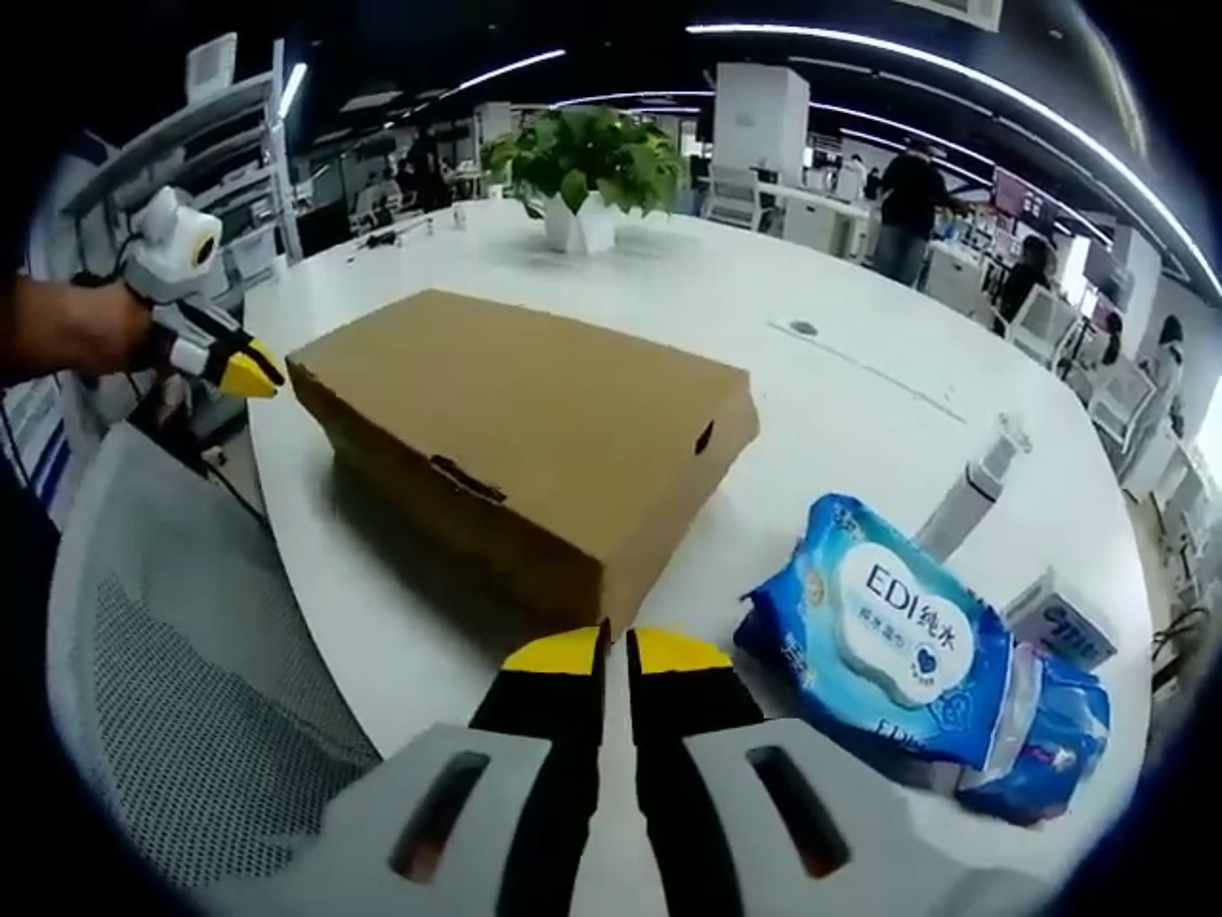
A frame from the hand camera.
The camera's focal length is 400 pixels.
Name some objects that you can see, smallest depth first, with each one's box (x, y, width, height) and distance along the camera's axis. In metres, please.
- blue wet wipes pack: [735, 495, 277, 273]; 0.155 m
- brown cardboard box: [288, 290, 470, 342]; 0.155 m
- green potted plant: [481, 107, 201, 147]; 0.553 m
- white office chair: [703, 164, 61, 67]; 2.723 m
- white office chair: [349, 185, 33, 40]; 4.098 m

